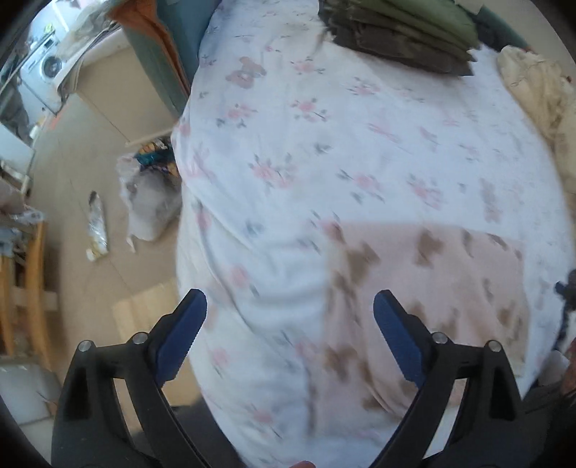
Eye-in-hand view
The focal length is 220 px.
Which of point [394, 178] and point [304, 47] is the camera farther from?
Point [304, 47].
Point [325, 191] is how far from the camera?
0.225 m.
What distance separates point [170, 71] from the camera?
0.209 m.
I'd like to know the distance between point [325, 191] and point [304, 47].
0.272 m.
